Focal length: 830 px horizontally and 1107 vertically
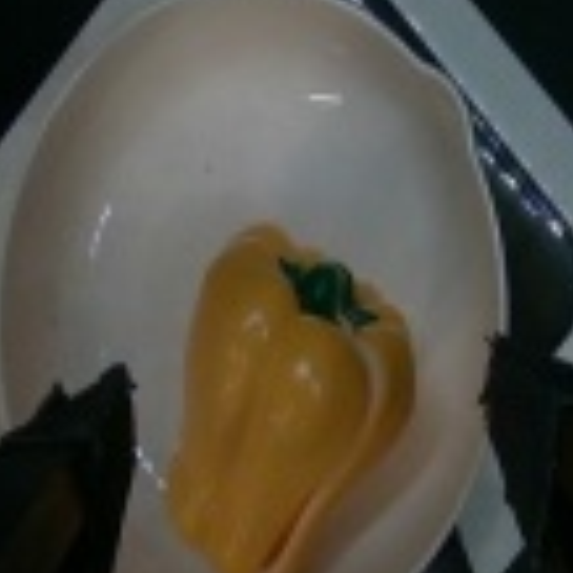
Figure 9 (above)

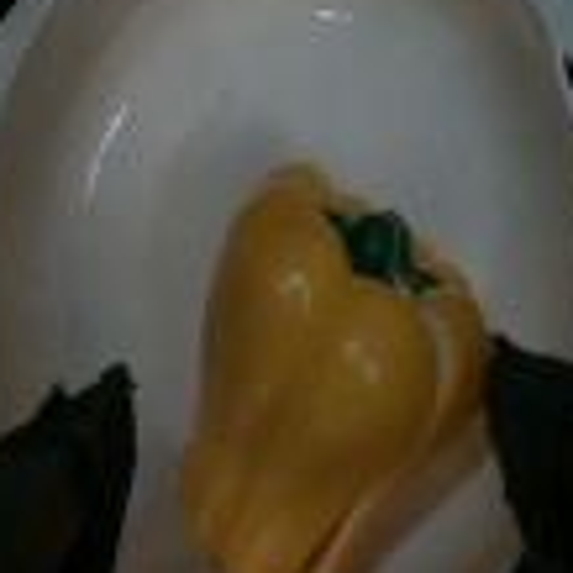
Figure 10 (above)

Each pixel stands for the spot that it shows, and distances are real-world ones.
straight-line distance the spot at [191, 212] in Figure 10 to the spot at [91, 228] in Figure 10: 2 cm.
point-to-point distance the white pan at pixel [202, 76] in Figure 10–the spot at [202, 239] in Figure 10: 3 cm.
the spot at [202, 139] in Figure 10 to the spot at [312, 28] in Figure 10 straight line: 3 cm.
